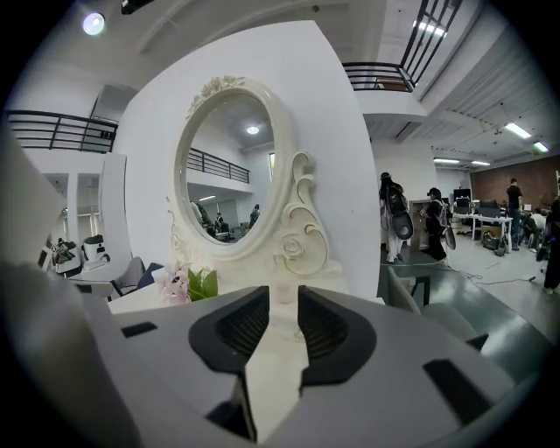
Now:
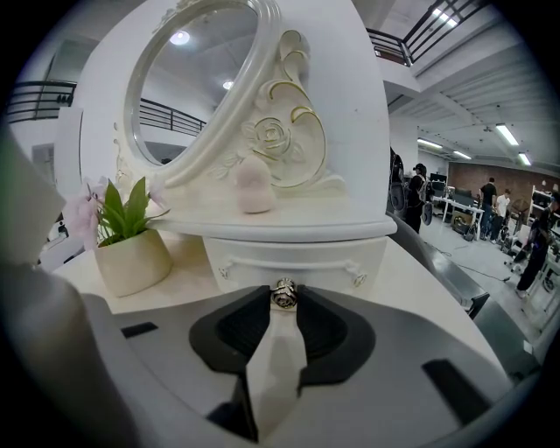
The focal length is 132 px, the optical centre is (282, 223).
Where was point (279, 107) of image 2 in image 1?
[296, 221]
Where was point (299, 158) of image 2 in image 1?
[311, 257]
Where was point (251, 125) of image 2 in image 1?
[279, 235]
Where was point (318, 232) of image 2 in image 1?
hidden
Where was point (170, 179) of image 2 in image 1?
[223, 258]
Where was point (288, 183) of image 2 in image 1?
[304, 271]
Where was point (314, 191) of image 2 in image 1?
[321, 276]
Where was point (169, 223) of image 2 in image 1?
hidden
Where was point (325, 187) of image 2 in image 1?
[328, 274]
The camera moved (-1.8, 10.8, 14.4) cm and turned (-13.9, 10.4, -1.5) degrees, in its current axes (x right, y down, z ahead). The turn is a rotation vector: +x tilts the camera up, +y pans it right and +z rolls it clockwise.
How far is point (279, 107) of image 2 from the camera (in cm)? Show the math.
Same point in image 1: (296, 221)
Lens distortion: too large to triangulate
Estimated depth ~ 17.2 cm
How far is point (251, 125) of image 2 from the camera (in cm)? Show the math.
Same point in image 1: (279, 235)
Lens distortion: too large to triangulate
Estimated depth ~ 18.6 cm
